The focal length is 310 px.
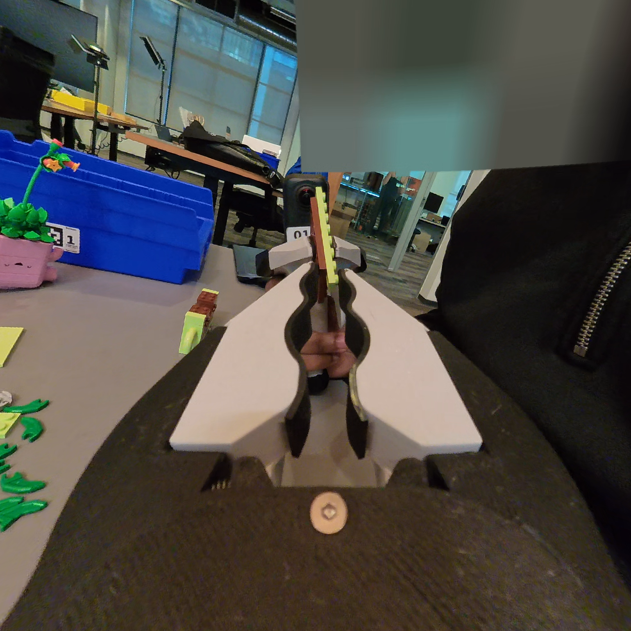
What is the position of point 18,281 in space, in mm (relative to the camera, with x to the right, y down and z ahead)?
(-271, -33, 305)

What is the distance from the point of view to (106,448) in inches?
2.65

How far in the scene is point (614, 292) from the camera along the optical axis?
0.15m

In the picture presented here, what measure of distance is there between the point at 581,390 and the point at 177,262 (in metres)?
0.41

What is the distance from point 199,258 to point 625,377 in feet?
1.32

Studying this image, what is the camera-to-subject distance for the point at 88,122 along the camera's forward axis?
15.443 feet

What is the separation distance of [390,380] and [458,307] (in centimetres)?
20.0

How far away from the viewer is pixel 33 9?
4043mm

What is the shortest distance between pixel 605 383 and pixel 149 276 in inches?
17.40

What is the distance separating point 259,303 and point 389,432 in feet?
0.20

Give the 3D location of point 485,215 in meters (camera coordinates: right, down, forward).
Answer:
(0.138, -0.083, 0.243)

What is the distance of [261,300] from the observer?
109 millimetres

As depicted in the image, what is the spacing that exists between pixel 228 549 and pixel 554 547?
0.166 feet

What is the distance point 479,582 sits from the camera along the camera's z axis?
0.04 m

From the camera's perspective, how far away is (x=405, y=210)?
4783 millimetres

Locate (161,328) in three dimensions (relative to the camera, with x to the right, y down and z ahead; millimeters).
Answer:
(-151, 11, 323)

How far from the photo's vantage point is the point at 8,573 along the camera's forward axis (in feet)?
0.47

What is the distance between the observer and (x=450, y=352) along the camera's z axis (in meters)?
0.09
